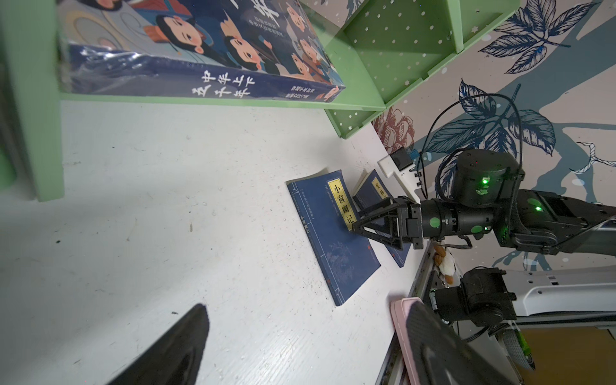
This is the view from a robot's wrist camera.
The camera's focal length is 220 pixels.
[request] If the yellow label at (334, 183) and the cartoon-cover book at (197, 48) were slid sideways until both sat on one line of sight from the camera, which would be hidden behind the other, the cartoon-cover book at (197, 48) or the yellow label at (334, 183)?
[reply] The yellow label.
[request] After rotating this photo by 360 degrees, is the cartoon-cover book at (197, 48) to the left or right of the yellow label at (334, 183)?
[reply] Left.
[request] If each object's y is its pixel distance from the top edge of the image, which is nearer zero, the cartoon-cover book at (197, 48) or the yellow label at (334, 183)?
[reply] The cartoon-cover book.
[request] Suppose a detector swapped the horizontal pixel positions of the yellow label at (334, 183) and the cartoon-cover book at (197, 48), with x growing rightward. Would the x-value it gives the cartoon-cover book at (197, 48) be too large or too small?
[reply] Too large.
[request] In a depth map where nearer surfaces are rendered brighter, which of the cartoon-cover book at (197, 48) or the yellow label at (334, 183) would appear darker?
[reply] The yellow label.
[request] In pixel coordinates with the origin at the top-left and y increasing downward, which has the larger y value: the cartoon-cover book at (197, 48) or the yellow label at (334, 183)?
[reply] The yellow label.
